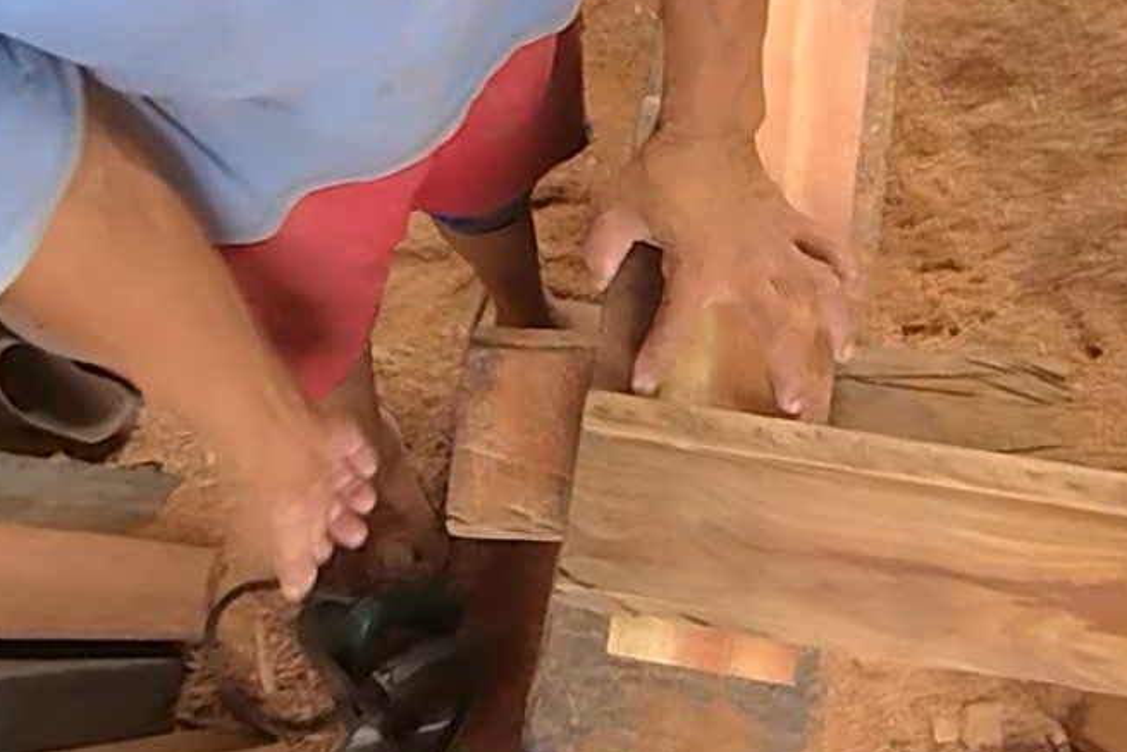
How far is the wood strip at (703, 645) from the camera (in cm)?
54.3
